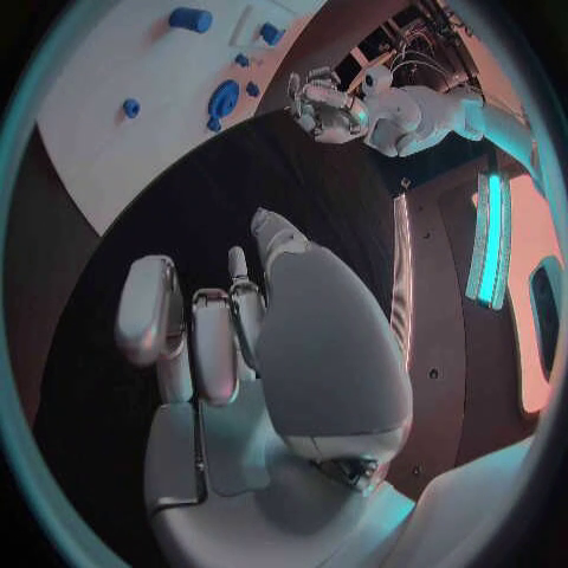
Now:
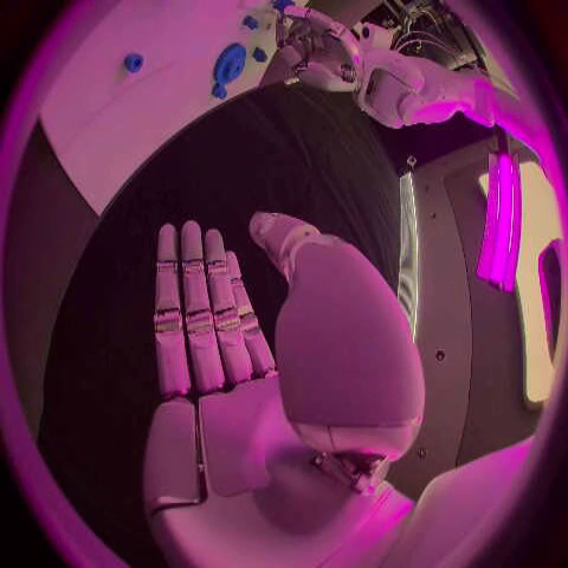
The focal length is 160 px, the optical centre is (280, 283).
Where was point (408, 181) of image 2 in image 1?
[402, 203]
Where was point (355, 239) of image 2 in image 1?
[347, 261]
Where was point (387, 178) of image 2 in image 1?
[381, 200]
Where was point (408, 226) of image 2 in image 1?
[402, 247]
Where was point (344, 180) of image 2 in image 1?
[338, 203]
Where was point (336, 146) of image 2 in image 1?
[331, 169]
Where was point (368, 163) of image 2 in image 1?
[362, 186]
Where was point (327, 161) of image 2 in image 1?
[321, 185]
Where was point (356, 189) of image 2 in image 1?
[350, 212]
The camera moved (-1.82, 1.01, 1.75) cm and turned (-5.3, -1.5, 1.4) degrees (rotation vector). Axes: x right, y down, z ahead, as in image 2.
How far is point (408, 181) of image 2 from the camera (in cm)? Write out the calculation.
In image 1: (402, 203)
Lens distortion: too large to triangulate
Estimated depth ≈ 174.0 cm
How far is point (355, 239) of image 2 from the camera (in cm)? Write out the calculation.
In image 1: (347, 261)
Lens distortion: too large to triangulate
Estimated depth ≈ 94.8 cm
